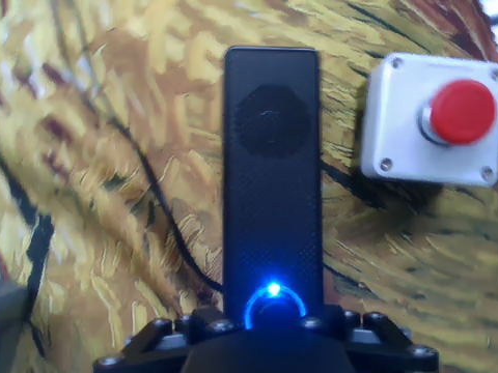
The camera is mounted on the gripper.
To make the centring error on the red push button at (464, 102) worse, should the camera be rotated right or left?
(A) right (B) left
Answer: B
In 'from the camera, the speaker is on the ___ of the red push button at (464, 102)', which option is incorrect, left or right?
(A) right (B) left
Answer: A
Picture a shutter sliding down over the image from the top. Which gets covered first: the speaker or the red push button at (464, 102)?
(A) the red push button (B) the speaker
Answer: A
